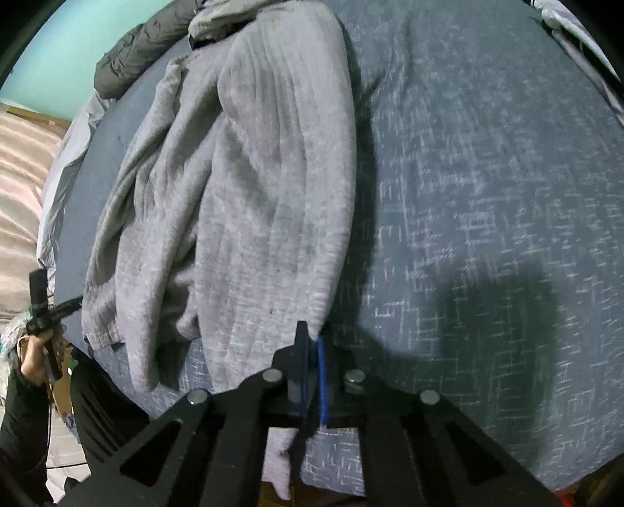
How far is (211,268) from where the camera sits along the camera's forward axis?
15.8 centimetres

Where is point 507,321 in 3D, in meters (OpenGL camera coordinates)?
(0.112, -0.029, -0.102)

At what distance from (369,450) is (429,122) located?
19.4cm

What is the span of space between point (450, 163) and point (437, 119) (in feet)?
0.140

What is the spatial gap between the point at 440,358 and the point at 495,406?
0.171ft

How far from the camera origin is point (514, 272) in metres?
0.104

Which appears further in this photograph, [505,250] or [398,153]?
[398,153]

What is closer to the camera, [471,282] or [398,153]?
[471,282]

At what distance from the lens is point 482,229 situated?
11.6 cm

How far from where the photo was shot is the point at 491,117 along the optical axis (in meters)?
0.119

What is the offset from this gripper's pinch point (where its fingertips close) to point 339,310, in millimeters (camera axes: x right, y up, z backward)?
(16, 12, -16)

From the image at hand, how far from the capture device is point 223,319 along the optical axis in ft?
0.504

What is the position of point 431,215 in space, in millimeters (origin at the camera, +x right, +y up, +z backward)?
(73, 33, -130)

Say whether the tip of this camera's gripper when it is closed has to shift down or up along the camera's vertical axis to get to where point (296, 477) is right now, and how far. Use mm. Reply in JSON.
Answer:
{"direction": "down", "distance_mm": 117}

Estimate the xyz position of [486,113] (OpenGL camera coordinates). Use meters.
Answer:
(0.137, 0.124, -0.121)

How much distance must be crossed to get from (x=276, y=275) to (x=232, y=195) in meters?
0.067

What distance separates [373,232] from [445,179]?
6.1 centimetres

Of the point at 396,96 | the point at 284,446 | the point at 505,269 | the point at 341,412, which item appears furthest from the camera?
the point at 396,96

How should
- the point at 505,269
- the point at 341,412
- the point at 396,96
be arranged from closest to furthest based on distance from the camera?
the point at 341,412 → the point at 505,269 → the point at 396,96

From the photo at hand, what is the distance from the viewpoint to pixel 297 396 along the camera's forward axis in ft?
0.245

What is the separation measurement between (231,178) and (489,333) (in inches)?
7.73

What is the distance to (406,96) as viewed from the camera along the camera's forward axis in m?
0.147

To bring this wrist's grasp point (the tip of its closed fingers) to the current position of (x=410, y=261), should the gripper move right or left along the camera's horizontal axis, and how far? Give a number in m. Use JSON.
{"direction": "right", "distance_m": 0.057}

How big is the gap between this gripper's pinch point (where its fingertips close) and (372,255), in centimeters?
5.9

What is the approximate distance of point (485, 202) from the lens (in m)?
0.117

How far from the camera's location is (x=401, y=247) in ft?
0.445
